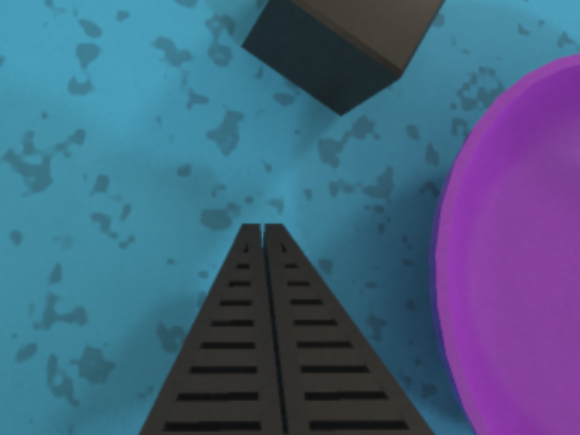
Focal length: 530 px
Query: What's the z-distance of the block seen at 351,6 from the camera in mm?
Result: 125
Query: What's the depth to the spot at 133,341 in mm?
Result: 138
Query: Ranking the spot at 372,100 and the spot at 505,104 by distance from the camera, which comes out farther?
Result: spot at 372,100
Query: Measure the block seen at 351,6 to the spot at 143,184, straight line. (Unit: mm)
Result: 72
